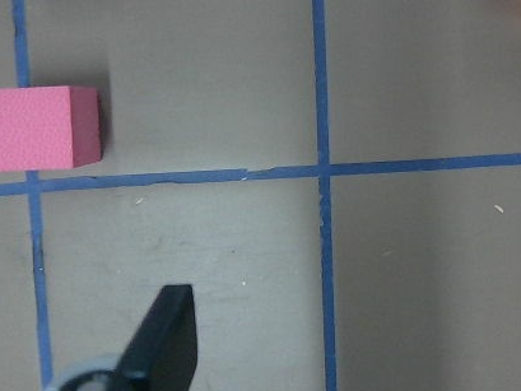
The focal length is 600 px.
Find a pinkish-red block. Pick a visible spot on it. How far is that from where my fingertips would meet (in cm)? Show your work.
Where the fingertips would meet: pixel (373, 295), depth ≈ 15.9 cm
Pinkish-red block: pixel (41, 127), depth ≈ 42.8 cm
Ahead = object depth − fingertip depth = 42.8 − 15.9 = 26.9 cm
Right of the fingertips ≈ -21.9 cm
Down from the fingertips ≈ -5.5 cm
Straight-line distance = √(ahead² + right² + down²) = √(26.9² + (-21.9)² + (-5.5)²) = 35.1 cm
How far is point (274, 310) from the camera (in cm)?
50.8
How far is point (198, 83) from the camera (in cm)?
48.8
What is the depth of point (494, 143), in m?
0.50
